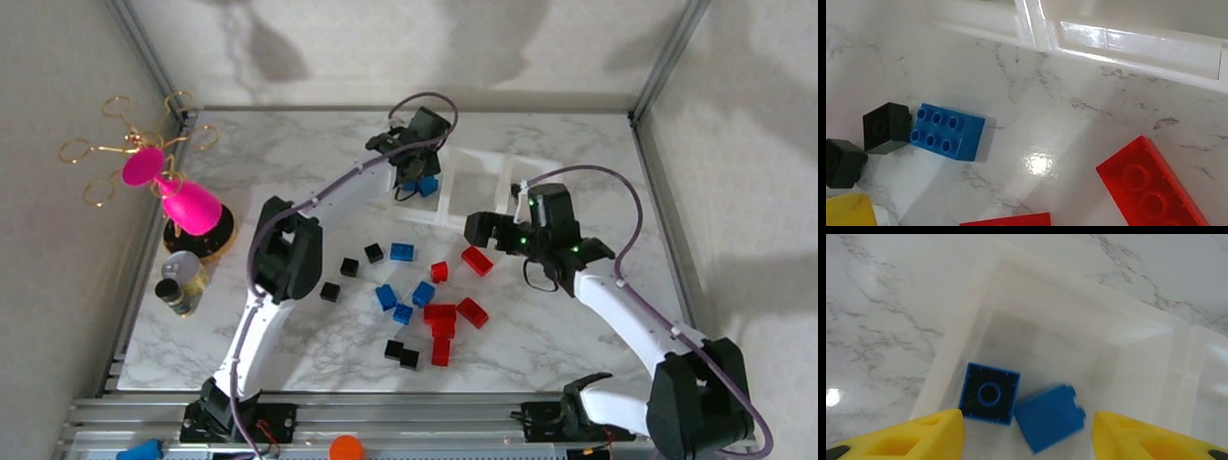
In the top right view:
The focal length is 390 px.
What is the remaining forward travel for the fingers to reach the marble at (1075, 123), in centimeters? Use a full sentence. The forward distance from the fingertips along the gripper's axis to the marble at (1075, 123) is 14.3 centimeters.
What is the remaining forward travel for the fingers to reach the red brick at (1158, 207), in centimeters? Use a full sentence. The forward distance from the fingertips along the gripper's axis to the red brick at (1158, 207) is 7.9 centimeters.
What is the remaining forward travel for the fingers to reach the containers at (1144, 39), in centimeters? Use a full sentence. The forward distance from the fingertips along the gripper's axis to the containers at (1144, 39) is 11.4 centimeters.
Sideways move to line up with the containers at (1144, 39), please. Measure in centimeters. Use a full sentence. Measured left/right from the fingertips, the containers at (1144, 39) sits 3.8 centimeters to the right.
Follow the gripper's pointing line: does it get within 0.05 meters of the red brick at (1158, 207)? no
